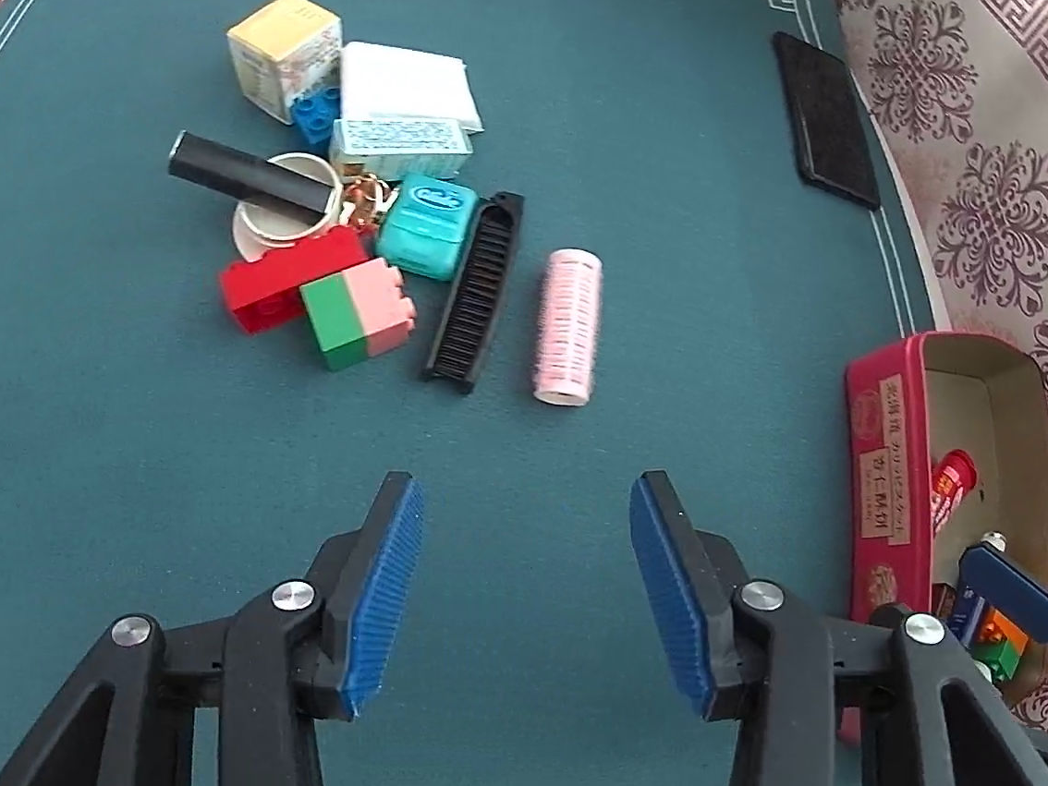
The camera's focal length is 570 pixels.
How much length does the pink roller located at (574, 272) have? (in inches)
2.8
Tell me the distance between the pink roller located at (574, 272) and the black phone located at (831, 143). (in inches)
10.0
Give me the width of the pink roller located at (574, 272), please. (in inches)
1.0
